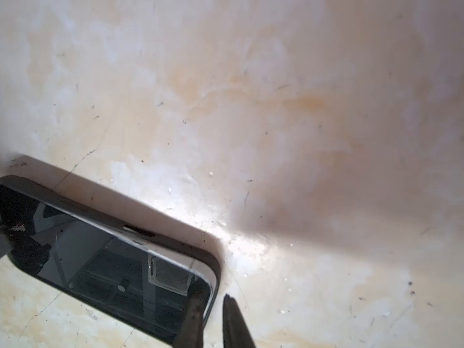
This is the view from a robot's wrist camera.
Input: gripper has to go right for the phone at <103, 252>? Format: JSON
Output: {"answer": false}
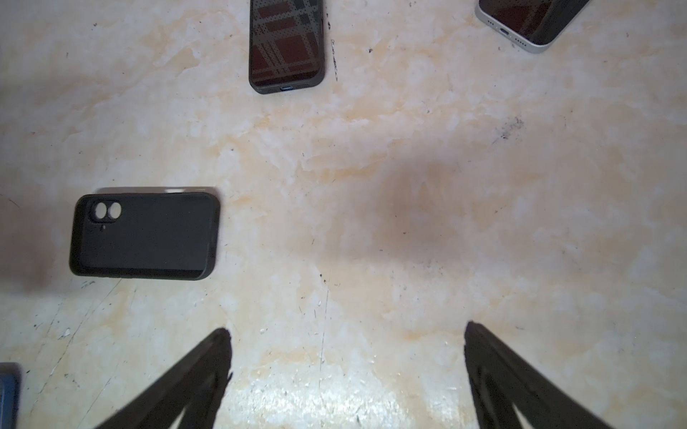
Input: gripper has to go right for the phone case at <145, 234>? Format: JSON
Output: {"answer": false}
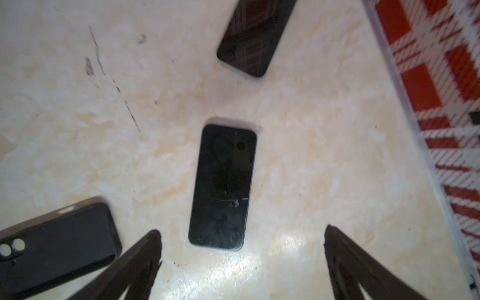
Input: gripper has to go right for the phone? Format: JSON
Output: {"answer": false}
